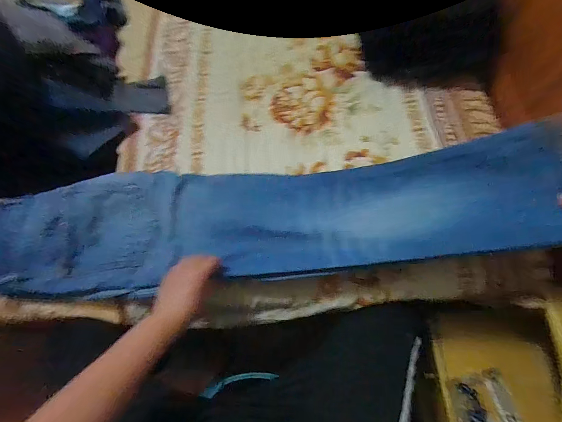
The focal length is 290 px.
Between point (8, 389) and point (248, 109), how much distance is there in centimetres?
77.9

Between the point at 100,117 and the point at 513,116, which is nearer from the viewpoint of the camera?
the point at 513,116

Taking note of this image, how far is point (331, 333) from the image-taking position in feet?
1.815

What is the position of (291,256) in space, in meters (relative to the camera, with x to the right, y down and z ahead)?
(0.017, 0.071, 0.466)

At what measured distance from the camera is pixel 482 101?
0.593m

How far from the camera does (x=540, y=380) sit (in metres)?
0.555

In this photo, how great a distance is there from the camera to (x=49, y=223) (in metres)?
0.515

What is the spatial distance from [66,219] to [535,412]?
92.8 cm

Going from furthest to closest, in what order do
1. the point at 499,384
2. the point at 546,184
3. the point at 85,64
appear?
the point at 85,64
the point at 499,384
the point at 546,184

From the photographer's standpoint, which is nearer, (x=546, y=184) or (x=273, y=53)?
(x=546, y=184)

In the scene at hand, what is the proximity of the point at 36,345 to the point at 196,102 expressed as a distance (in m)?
0.642

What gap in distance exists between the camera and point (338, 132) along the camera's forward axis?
60.4 cm

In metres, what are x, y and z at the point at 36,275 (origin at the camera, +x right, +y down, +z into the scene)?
(-0.425, 0.112, 0.515)

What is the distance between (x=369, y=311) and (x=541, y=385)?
0.351 metres

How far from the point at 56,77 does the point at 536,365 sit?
1126 mm

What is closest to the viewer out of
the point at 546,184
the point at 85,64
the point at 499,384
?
the point at 546,184

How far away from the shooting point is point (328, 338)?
550mm

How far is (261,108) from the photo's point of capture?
2.135 ft

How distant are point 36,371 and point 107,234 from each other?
1.364 feet

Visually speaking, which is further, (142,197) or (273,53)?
(273,53)

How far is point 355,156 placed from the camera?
567 millimetres

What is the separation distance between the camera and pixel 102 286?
1.673 feet

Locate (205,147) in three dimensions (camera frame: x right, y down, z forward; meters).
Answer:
(-0.159, -0.135, 0.612)
